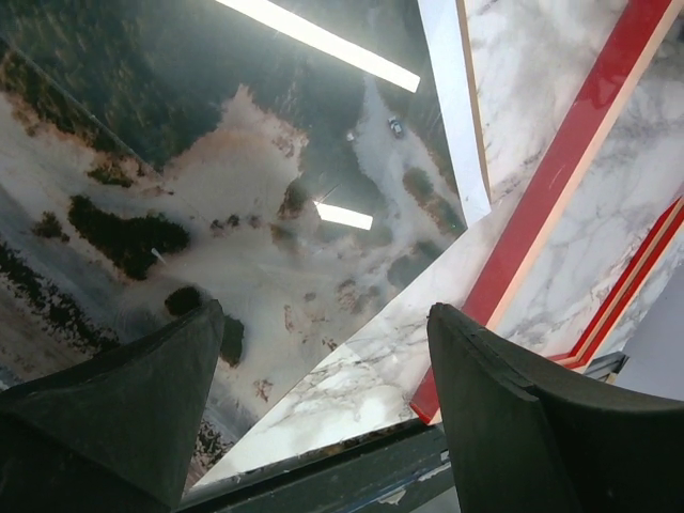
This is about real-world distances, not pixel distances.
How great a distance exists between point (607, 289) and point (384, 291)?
39.1 centimetres

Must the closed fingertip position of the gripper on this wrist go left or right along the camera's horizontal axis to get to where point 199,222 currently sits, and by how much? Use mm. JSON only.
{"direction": "left", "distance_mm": 40}

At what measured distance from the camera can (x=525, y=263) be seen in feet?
0.836

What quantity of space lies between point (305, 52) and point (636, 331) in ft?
2.691

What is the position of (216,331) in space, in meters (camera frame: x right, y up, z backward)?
(-0.043, -0.024, -0.140)

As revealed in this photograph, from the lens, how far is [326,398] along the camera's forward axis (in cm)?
23.4

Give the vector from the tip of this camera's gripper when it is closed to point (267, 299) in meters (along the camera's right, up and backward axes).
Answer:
(-0.024, 0.004, -0.015)

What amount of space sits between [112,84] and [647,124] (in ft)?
1.186

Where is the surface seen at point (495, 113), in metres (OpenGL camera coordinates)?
(0.072, 0.071, -0.200)

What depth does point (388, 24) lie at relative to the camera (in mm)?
136

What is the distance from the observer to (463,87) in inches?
6.69

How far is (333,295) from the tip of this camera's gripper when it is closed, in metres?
0.038

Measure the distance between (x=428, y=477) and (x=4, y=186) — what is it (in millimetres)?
414

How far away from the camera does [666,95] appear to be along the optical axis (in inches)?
12.21

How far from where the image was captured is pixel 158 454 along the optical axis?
3.77 inches

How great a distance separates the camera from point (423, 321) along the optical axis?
256 mm

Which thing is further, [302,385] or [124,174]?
[302,385]

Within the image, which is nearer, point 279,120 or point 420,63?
point 279,120

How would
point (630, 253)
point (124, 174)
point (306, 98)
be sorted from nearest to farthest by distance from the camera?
point (124, 174) < point (306, 98) < point (630, 253)

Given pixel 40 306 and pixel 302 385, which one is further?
pixel 302 385

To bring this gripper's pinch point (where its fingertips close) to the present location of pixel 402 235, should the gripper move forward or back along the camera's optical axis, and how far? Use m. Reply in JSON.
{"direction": "forward", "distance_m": 0.045}

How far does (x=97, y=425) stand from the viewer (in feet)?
0.237

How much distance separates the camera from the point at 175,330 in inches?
4.39

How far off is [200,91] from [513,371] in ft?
0.343

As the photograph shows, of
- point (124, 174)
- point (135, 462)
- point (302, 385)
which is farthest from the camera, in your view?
point (302, 385)

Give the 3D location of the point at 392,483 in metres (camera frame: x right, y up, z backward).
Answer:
(0.042, -0.193, -0.362)

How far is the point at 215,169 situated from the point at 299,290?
0.209ft
